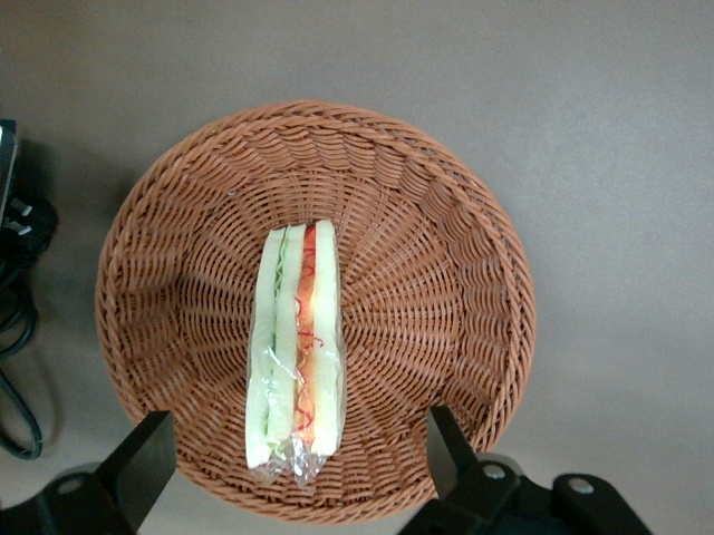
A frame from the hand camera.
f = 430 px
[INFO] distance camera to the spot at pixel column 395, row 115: 0.305m
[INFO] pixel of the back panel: Not in this picture
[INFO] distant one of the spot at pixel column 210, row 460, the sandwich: The spot at pixel column 210, row 460
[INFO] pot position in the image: No pot in this image
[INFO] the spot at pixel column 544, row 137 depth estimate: 0.303m
